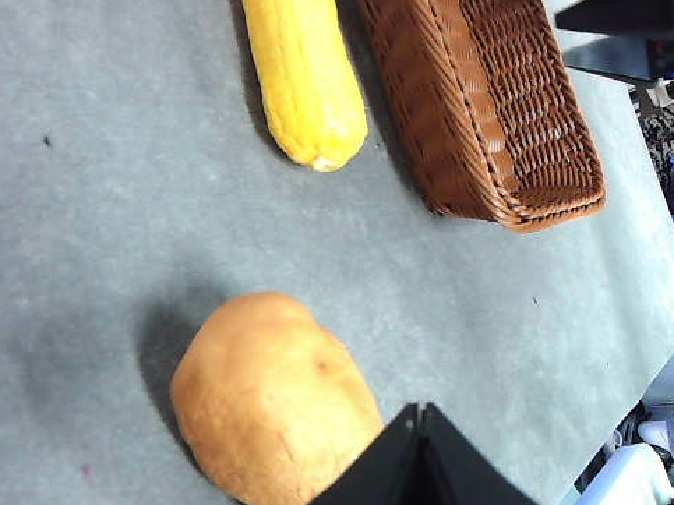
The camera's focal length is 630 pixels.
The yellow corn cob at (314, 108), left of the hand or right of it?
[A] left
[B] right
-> A
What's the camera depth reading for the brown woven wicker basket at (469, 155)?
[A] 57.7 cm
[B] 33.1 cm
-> B
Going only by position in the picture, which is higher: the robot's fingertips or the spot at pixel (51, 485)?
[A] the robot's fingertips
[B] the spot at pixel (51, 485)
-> A
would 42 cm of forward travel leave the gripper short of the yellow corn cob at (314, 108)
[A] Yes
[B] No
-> B
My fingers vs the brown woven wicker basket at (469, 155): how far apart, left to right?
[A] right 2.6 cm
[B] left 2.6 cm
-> A
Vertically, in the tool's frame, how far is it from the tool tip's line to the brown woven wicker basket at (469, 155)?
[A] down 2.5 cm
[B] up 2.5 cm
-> B
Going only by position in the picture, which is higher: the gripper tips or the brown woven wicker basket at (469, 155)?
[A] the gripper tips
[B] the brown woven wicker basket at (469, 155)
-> B
